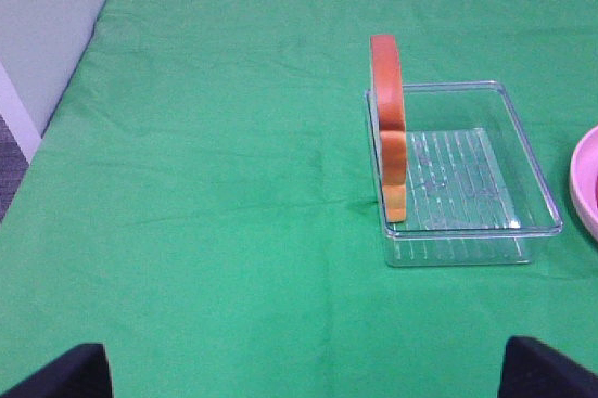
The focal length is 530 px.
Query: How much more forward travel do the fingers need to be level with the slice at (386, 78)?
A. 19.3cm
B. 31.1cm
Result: B
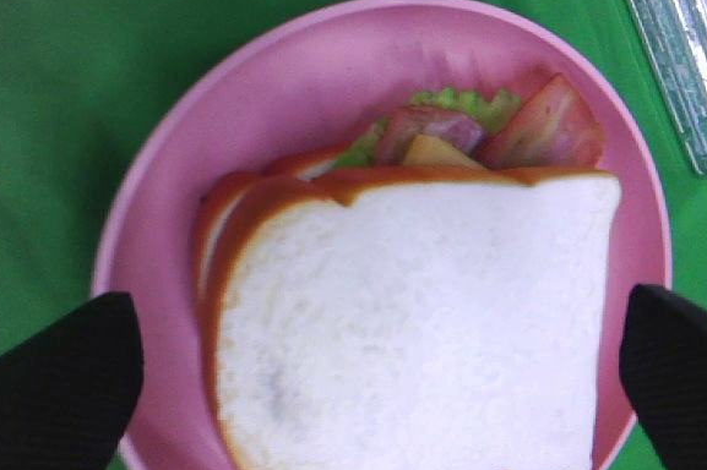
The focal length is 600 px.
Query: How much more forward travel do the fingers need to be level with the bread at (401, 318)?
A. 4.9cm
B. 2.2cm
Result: A
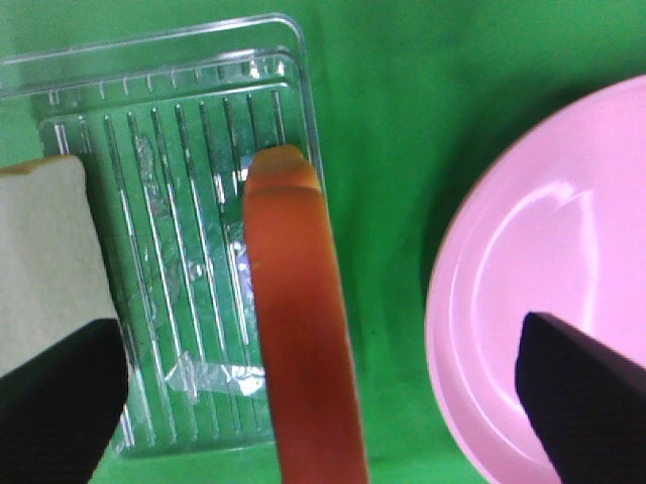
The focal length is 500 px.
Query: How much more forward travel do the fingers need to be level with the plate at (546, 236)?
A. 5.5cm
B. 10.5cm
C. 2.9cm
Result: B
